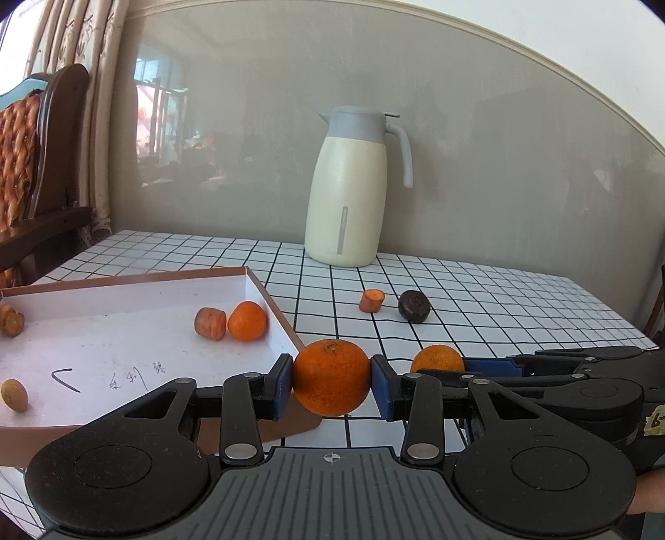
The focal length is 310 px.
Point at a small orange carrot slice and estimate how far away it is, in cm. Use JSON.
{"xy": [371, 300], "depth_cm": 37.7}
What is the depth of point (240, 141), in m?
0.557
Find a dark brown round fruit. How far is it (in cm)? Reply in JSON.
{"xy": [413, 306], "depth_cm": 37.1}
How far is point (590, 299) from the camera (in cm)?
54.6
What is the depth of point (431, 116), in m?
0.549
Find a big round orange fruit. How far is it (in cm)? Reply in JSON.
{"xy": [331, 376], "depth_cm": 12.7}
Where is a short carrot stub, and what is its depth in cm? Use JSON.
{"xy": [211, 322], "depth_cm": 27.6}
